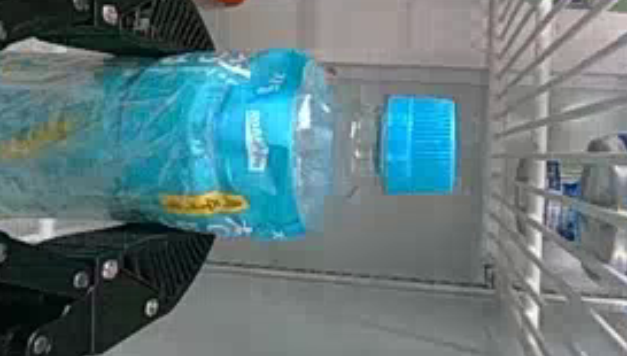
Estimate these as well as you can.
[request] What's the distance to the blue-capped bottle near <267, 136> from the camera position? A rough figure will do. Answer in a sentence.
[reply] The camera depth at the blue-capped bottle near <267, 136> is 147 mm.
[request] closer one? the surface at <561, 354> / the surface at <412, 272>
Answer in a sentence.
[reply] Between the surface at <561, 354> and the surface at <412, 272>, the one that comes first in depth is the surface at <561, 354>.
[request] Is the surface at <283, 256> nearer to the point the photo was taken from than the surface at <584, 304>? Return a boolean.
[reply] false
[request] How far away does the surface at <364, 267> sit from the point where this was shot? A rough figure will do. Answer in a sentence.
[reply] The z-distance from the camera to the surface at <364, 267> is 450 mm.
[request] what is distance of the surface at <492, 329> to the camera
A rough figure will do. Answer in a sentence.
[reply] The surface at <492, 329> sits 319 mm from the camera.
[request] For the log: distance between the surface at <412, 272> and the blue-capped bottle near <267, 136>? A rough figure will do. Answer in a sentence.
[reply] The straight-line distance between the surface at <412, 272> and the blue-capped bottle near <267, 136> is 324 mm.
